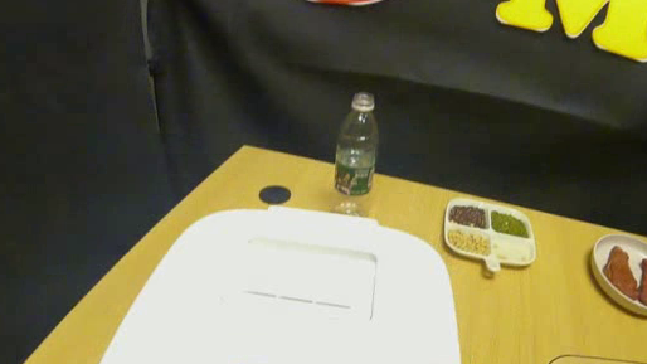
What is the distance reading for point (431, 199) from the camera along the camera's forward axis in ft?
2.30

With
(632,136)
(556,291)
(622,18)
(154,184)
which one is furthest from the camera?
(154,184)

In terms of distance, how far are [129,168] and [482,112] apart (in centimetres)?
78.8

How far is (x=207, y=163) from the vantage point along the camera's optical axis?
954mm

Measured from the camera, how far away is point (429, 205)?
2.243 feet

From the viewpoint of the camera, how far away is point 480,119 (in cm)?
74.5

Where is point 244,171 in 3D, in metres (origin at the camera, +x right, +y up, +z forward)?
(-0.144, 0.022, 0.727)

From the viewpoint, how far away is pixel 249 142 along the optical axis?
2.967 feet

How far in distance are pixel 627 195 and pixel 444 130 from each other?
451 mm

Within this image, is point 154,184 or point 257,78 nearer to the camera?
point 257,78

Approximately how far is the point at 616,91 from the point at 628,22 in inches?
6.62

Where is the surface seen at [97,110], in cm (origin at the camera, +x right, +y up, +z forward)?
(-48.5, 18.0, 75.3)

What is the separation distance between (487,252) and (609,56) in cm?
51.3

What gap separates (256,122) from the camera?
0.87 m

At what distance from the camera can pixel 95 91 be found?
0.73 m

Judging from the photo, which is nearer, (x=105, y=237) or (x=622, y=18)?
(x=622, y=18)

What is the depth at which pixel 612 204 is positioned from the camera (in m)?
0.72

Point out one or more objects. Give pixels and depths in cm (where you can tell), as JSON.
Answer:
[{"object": "divided snack tray", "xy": [492, 234], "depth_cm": 59.3}, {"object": "water bottle", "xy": [355, 154]}, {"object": "wooden table", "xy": [520, 330], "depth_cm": 43.2}, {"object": "white rice cooker", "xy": [295, 316]}]
